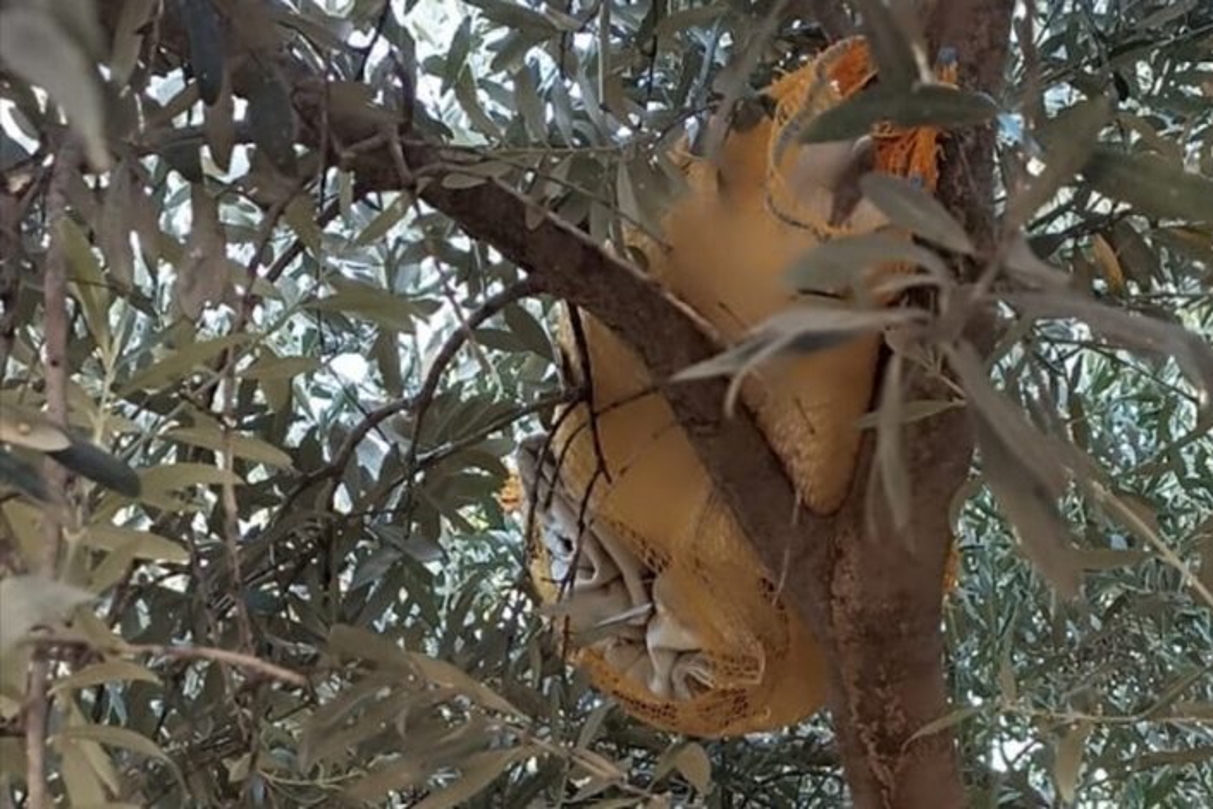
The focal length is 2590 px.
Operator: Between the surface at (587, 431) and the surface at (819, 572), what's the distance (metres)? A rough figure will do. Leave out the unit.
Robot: 0.2
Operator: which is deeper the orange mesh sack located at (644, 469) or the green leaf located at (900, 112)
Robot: orange mesh sack
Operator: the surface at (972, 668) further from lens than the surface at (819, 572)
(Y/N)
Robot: Y
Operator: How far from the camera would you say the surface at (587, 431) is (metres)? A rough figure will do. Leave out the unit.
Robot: 1.6
